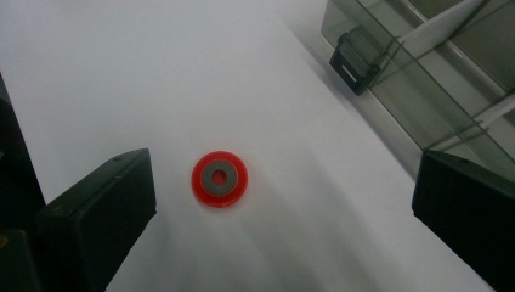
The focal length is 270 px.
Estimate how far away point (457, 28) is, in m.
0.150
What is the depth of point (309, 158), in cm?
14.4
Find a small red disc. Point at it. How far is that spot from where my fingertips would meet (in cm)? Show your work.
Where the fingertips would meet: pixel (277, 161), depth ≈ 11.2 cm
Small red disc: pixel (219, 174), depth ≈ 13.7 cm
Forward = object depth - fingertip depth = 13.7 - 11.2 = 2.5 cm
Right of the fingertips ≈ -2.8 cm
Down from the fingertips ≈ 0.8 cm
Straight-line distance = √(forward² + right² + down²) = √(2.5² + (-2.8)² + 0.8²) = 3.8 cm
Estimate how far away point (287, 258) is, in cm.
12.9
